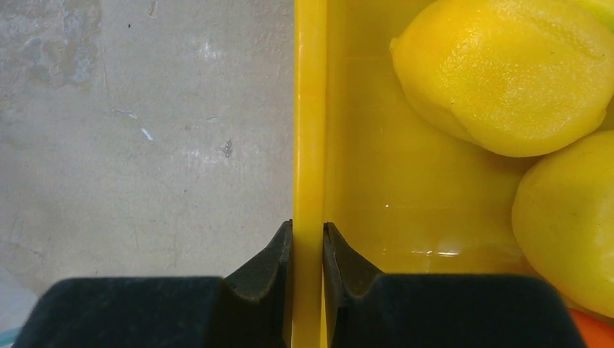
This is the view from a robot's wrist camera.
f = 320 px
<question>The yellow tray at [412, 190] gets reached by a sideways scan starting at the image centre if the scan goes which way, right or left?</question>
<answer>right</answer>
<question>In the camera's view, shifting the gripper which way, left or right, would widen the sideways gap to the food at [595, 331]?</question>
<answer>left</answer>
